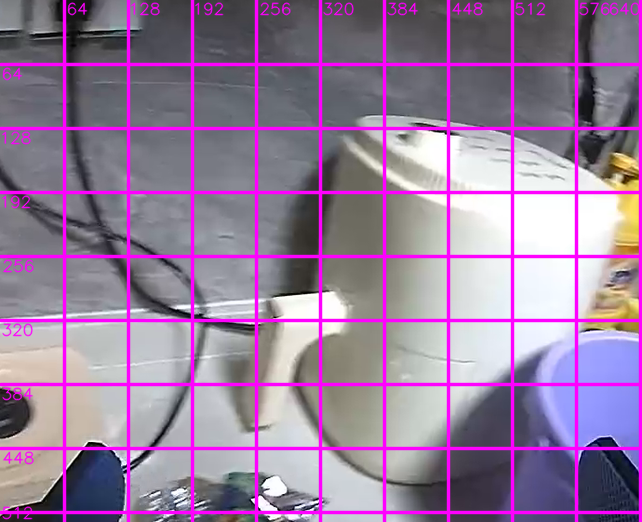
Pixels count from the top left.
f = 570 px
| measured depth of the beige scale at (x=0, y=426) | 0.378 m. |
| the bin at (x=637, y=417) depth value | 0.385 m. |
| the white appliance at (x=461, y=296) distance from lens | 0.359 m. |
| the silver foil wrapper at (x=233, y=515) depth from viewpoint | 0.341 m. |
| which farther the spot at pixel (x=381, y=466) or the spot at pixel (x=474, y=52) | The spot at pixel (x=474, y=52). |
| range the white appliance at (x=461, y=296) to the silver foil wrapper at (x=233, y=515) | 0.205 m. |
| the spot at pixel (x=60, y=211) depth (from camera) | 0.448 m. |
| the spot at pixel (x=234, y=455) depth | 0.446 m. |
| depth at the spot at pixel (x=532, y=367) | 0.397 m. |
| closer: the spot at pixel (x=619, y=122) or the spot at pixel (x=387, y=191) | The spot at pixel (x=387, y=191). |
